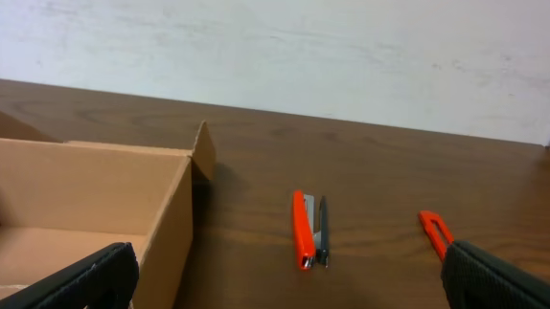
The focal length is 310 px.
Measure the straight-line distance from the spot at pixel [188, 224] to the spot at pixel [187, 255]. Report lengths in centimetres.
3.3cm

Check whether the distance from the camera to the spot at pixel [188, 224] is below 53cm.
yes

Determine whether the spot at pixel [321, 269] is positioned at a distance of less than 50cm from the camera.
yes

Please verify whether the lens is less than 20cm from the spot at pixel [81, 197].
no

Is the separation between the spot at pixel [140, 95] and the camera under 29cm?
no

